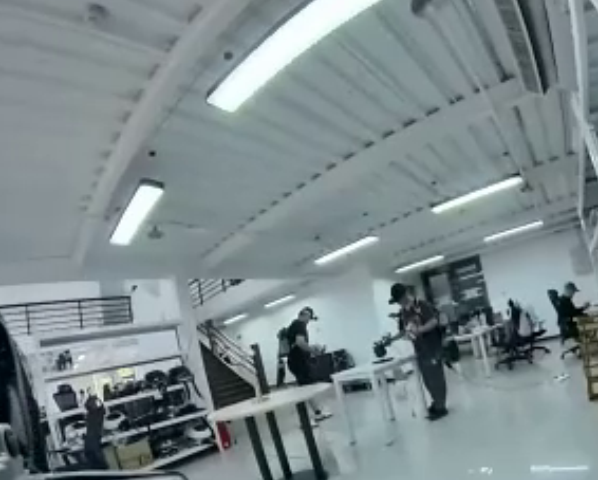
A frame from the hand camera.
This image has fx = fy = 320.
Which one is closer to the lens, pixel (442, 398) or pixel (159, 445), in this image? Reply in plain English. The nearer one is pixel (442, 398).
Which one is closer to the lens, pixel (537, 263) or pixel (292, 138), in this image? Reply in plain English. The nearer one is pixel (292, 138).
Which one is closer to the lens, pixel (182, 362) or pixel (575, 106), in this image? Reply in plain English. The nearer one is pixel (575, 106).
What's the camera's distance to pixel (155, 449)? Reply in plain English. Its depth is about 12 ft.
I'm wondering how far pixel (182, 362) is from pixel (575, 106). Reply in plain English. About 17 ft, straight-line.
